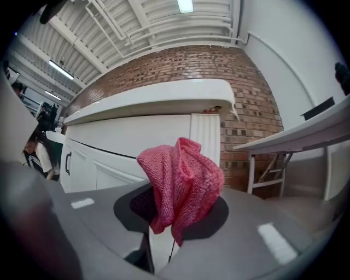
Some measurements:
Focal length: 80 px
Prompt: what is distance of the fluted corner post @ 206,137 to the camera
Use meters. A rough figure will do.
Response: 0.14 meters

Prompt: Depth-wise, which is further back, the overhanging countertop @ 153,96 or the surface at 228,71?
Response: the surface at 228,71

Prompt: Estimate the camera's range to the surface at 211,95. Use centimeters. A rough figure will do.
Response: 11 centimeters

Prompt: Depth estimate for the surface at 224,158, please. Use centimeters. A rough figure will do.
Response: 53 centimeters

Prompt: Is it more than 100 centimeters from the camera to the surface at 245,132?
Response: no

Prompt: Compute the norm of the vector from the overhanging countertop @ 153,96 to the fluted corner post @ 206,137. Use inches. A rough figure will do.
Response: 5 inches

